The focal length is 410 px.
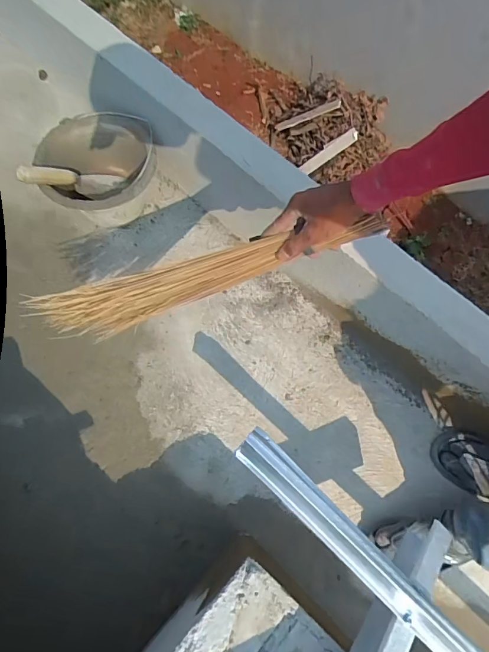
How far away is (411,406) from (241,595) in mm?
543

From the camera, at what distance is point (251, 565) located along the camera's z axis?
603 mm

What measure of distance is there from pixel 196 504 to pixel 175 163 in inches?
30.88

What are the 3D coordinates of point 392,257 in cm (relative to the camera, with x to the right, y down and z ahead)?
(27.3, -12.6, 75.7)

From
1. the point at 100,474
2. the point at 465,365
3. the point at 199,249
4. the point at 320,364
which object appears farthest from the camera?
the point at 199,249

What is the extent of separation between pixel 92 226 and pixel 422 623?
101.7 cm

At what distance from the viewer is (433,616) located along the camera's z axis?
1.777 feet

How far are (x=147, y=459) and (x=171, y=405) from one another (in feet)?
0.397

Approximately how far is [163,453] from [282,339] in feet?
1.193

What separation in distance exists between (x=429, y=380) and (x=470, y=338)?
23.2cm

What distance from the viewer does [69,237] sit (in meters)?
1.017

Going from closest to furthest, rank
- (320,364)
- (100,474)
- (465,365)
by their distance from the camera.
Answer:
(465,365)
(100,474)
(320,364)

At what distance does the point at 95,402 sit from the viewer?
0.887 m

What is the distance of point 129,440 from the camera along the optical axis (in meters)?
0.864

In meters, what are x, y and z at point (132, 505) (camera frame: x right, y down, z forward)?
(-0.224, 0.359, 0.818)

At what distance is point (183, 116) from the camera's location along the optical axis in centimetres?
87.0

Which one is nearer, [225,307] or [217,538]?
[217,538]

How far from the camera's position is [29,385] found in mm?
885

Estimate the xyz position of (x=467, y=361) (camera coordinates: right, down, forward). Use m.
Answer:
(0.402, 0.063, 0.739)

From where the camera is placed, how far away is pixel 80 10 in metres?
0.968

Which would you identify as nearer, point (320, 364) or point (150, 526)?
point (150, 526)

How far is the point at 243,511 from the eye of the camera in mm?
829

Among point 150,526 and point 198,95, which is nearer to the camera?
point 150,526
